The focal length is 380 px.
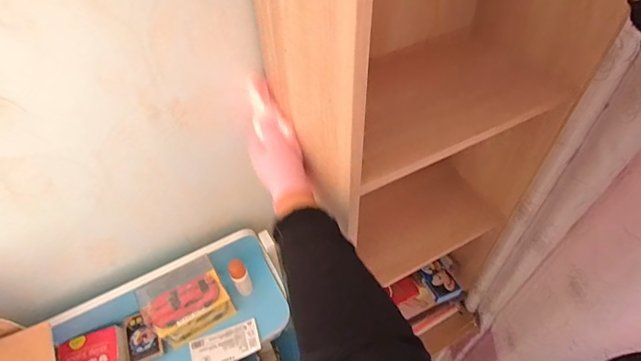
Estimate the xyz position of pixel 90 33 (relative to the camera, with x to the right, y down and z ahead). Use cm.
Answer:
(-24.8, -15.9, 40.8)

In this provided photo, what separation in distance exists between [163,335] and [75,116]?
0.398m

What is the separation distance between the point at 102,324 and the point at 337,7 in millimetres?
694

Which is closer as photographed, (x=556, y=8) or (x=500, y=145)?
(x=556, y=8)

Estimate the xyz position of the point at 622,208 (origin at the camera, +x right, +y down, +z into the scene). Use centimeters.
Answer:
(41.7, 3.8, 52.0)

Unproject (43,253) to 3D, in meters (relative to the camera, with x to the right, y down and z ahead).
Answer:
(-0.424, 0.112, 0.580)

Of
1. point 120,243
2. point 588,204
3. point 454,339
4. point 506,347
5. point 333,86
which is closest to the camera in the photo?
point 333,86

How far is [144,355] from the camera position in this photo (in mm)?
680

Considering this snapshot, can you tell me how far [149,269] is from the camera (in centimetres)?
69.9

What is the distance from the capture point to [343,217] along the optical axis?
1.567 feet

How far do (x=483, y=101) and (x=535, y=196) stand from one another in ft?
0.917

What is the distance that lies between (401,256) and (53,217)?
0.584 metres

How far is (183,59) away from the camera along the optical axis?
482 millimetres

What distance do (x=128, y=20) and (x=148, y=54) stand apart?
45mm

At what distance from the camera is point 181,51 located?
0.473 meters

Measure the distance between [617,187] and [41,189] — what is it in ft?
2.555

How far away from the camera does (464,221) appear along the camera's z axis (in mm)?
750

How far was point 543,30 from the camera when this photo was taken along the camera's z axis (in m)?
0.609

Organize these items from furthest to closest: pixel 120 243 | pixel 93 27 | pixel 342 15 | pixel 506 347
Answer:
pixel 506 347 → pixel 120 243 → pixel 93 27 → pixel 342 15

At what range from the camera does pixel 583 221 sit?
58.1 centimetres

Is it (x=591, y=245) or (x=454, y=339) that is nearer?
(x=591, y=245)

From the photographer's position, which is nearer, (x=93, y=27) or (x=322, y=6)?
(x=322, y=6)

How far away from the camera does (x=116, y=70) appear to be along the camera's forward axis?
0.449 m
